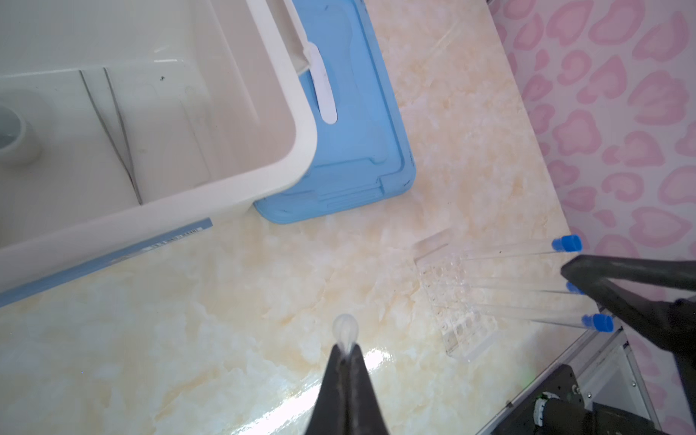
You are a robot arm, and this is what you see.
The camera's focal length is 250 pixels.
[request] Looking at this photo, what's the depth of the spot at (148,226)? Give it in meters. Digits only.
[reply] 0.110
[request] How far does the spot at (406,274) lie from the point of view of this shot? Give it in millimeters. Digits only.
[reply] 362
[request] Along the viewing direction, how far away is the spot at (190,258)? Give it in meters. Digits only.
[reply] 0.261
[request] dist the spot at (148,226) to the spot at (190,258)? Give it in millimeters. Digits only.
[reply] 172
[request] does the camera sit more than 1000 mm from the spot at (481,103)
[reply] no
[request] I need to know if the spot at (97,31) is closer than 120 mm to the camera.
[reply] no
